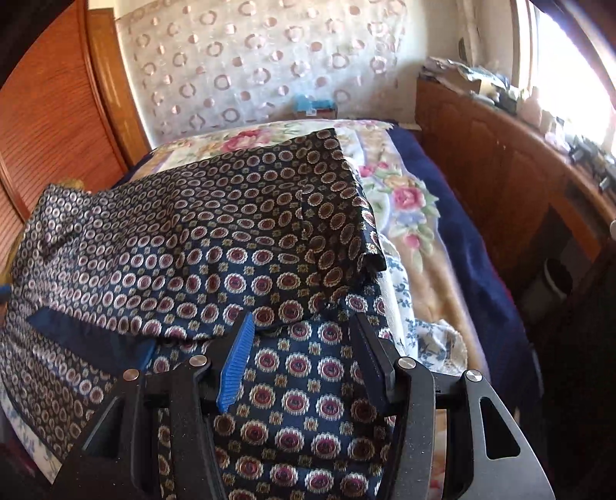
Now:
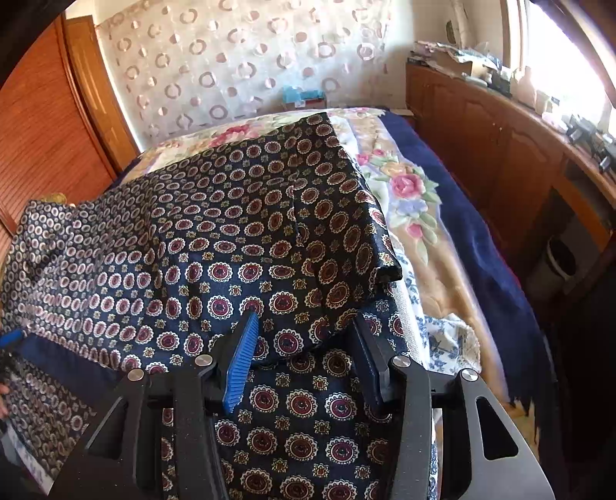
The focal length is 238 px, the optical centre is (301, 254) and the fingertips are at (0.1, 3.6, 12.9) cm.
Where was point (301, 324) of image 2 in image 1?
[302, 297]
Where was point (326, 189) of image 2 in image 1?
[329, 195]
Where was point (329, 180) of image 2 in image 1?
[332, 187]
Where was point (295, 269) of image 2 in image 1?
[299, 257]
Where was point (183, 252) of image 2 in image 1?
[205, 238]
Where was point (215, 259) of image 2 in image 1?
[233, 245]
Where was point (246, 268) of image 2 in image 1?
[259, 253]
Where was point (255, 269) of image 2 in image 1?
[266, 254]
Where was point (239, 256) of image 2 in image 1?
[254, 244]
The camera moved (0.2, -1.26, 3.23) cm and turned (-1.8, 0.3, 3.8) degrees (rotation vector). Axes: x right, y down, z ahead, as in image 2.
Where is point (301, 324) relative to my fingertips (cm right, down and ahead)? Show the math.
Match in image 1: (302, 297)
Lens distortion: small
With the camera's turn undone = (302, 297) rotated by (1.8, -0.3, -3.8) degrees = (303, 289)
Shift in y = 289 − 324 = -35 px
Pixels from centre = 289 − 254 = 35 px
Depth = (focal length × move down − pixels from centre × move ahead) ÷ shift = (238 × (-1.26) − 35 × 3.23) ÷ (-35) = (-299.88 − 113.05) ÷ (-35) = -412.93 ÷ (-35) = 11.8 cm
Right of the camera = (x − centre x) × depth ÷ focal length = (301 − 301) × 11.8 ÷ 238 = 0.0 cm
Down from the camera = (y − centre y) × depth ÷ focal length = (324 − 254) × 11.8 ÷ 238 = 3.5 cm
Offset = (right, down, depth) − fingertips = (0.0, 3.5, 11.8) − (0.1, 3.6, 12.9) = (-0.1, -0.1, -1.1) cm
Is that point where the fingertips would close? yes
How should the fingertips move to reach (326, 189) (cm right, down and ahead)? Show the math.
Match in image 1: (329, 195)
Lens distortion: small
With the camera's turn undone = (329, 195) rotated by (1.8, -0.3, -3.8) degrees = (324, 185)
Shift in y = 185 − 189 = -4 px, too small to triangulate
Depth ≈ 15.3 cm
Right of the camera = (x − centre x) × depth ÷ focal length = (326 − 301) × 15.3 ÷ 238 = 1.6 cm
Down from the camera = (y − centre y) × depth ÷ focal length = (189 − 254) × 15.3 ÷ 238 = -4.2 cm
Offset = (right, down, depth) − fingertips = (1.6, -4.2, 15.3) − (0.1, 3.6, 12.9) = (1.5, -7.8, 2.4) cm
Is that point where the fingertips would close? no
